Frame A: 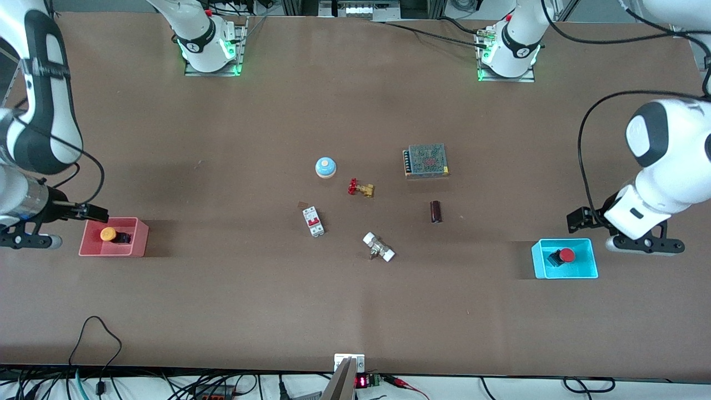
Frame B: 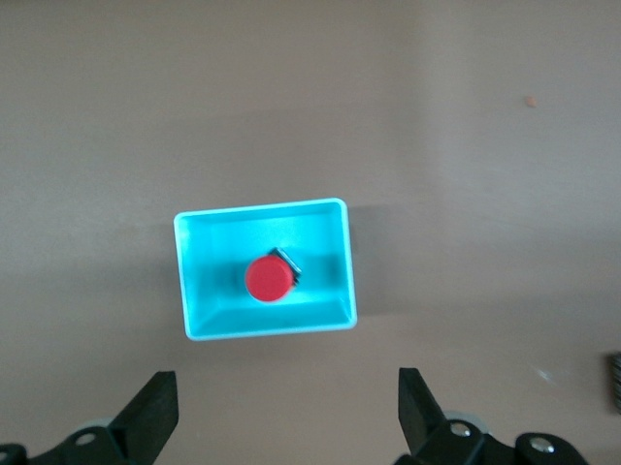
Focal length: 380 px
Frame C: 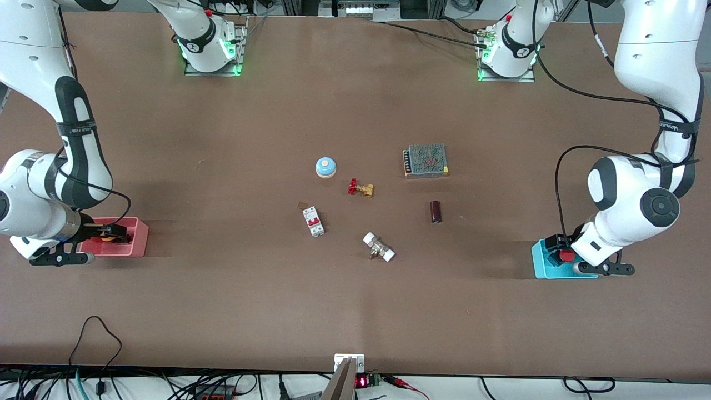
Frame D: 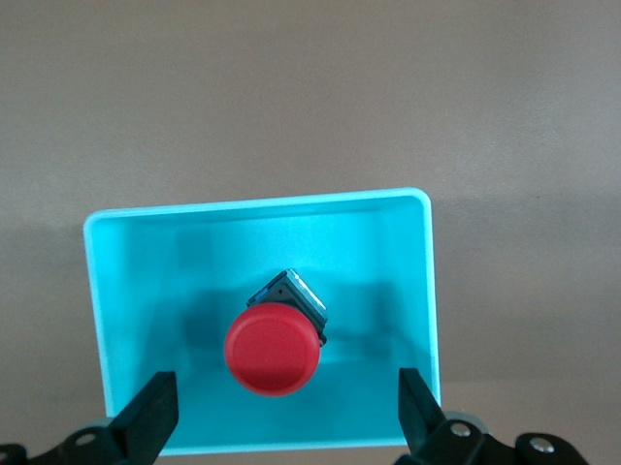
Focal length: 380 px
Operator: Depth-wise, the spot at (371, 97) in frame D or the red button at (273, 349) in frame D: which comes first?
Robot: The red button at (273, 349) in frame D.
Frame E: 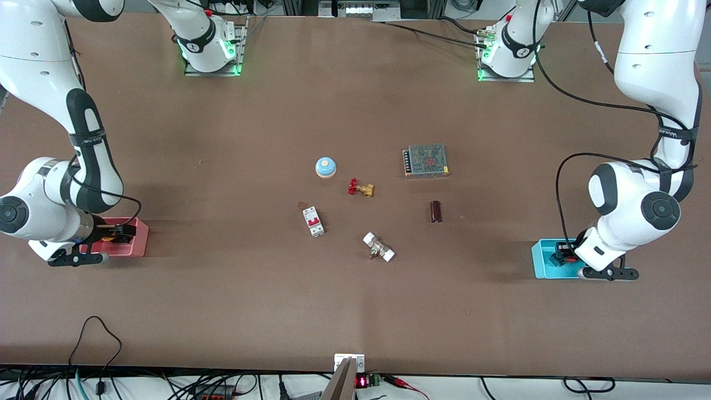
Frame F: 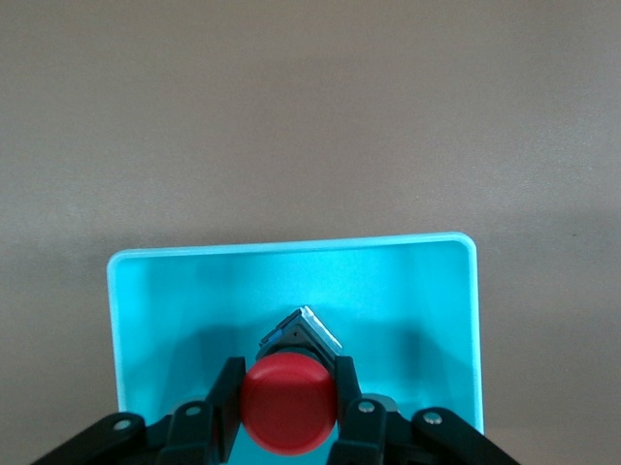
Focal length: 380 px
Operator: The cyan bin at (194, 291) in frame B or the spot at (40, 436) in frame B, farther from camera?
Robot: The spot at (40, 436) in frame B.
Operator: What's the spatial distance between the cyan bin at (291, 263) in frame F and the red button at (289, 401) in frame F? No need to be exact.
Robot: About 9 cm.
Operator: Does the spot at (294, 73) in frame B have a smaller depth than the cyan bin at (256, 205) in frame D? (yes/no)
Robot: No.
